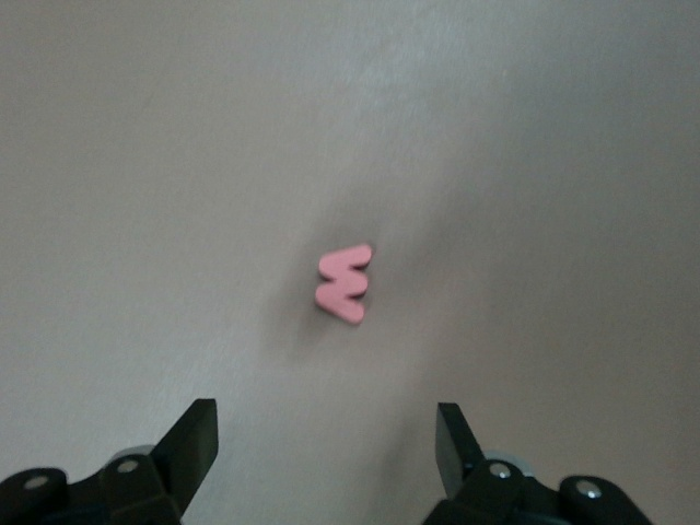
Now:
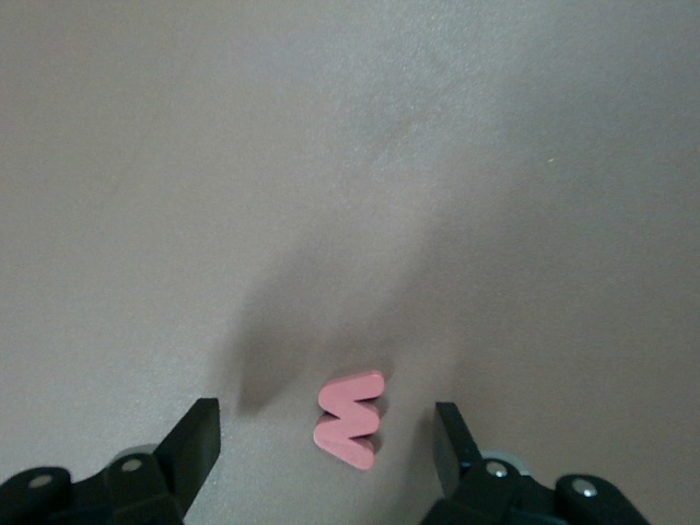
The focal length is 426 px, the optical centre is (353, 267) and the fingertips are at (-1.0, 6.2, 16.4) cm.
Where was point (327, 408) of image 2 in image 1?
[325, 275]
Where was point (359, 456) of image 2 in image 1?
[352, 313]
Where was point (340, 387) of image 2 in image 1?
[336, 258]
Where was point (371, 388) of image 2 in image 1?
[361, 258]
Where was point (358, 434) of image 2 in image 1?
[351, 295]
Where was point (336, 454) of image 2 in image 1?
[333, 312]
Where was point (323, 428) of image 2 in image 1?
[322, 290]
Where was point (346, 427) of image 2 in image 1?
[341, 289]
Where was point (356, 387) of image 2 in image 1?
[349, 257]
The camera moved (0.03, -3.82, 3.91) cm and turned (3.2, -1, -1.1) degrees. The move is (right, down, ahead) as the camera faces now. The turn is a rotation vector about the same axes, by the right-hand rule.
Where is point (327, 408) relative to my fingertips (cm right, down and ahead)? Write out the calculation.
Match in image 1: (325, 275)
Lens distortion: small
With the camera's turn undone = (325, 275) rotated by (-3.2, 1, 1.1) degrees = (332, 298)
Parallax in y = 298 - 408 = -110 px
Pixels from centre = 298 - 267 = 31 px
Depth = (focal length * move down - pixels from centre * move ahead) / parallax = (426 * (-3.82) - 31 * 3.91) / (-110) = (-1627.32 - 121.21) / (-110) = -1748.53 / (-110) = 15.9 cm
Right of the camera = (x - centre x) * depth / focal length = (327 - 353) * 15.9 / 426 = -1.0 cm
Down from the camera = (y - centre y) * depth / focal length = (408 - 267) * 15.9 / 426 = 5.3 cm
Offset = (right, down, depth) - fingertips = (-1.0, 5.3, 15.9) - (-1.0, 6.2, 16.4) = (0.0, -0.9, -0.5) cm
Is that point where the fingertips would close? yes
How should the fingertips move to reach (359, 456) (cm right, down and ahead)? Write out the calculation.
Match in image 1: (352, 313)
Lens distortion: small
With the camera's turn undone = (352, 313) rotated by (-3.2, 1, 1.1) degrees = (358, 337)
Parallax in y = 337 - 456 = -119 px
Pixels from centre = 337 - 267 = 70 px
Depth = (focal length * move down - pixels from centre * move ahead) / parallax = (426 * (-3.82) - 70 * 3.91) / (-119) = (-1627.32 - 273.7) / (-119) = -1901.02 / (-119) = 16.0 cm
Right of the camera = (x - centre x) * depth / focal length = (359 - 353) * 16.0 / 426 = 0.2 cm
Down from the camera = (y - centre y) * depth / focal length = (456 - 267) * 16.0 / 426 = 7.1 cm
Offset = (right, down, depth) - fingertips = (0.2, 7.1, 16.0) - (-1.0, 6.2, 16.4) = (1.2, 0.9, -0.4) cm
Is that point where the fingertips would close? yes
